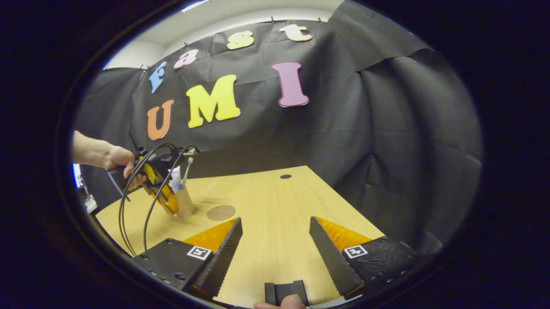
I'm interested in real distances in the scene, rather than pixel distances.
**how far point <242, 112> from point <250, 152>
A rough figure will do.**
About 255 millimeters apart.

**checking depth order, point <359, 231> or point <283, 165> nearer the camera?**
Point <359, 231>, by the look of it.

**Which is the closer of the two, point <250, 152> or point <254, 249>?**
Point <254, 249> is nearer the lens.

**Point <321, 203> — depth? A rough figure will do.**
Approximately 351 millimeters.

**Work out how far point <242, 112> is from the camera's viewpoint. A rough figure will do.**
I'd say 684 millimeters.

